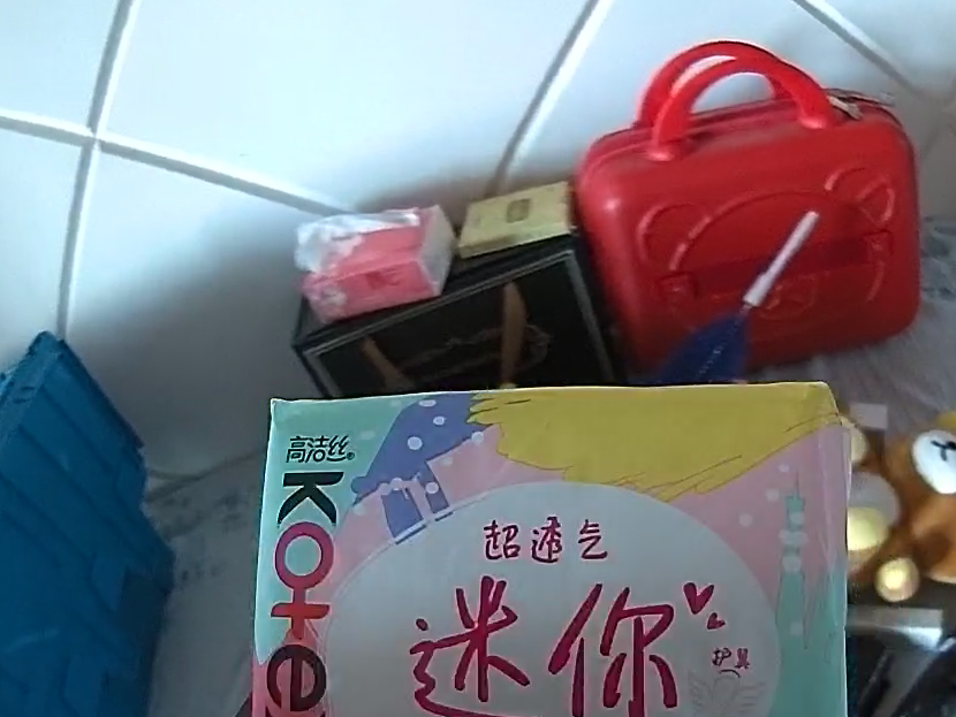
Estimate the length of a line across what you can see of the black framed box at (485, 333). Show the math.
True span ≈ 27.7 cm
Edges: (309, 373), (599, 308)
Apparent span = √((599 - 309)² + (373 - 308)²) = 297 px
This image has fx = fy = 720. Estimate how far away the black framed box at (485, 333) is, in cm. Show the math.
Distance from the camera = focal length · true span / apparent span = 720 · 27.7 / 297 = 67.2 cm
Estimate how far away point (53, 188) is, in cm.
57.2
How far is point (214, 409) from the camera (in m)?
0.800
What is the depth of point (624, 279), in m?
0.598
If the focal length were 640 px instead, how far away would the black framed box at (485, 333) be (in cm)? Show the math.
Distance from the camera = focal length · true span / apparent span = 640 · 27.7 / 297 = 59.7 cm
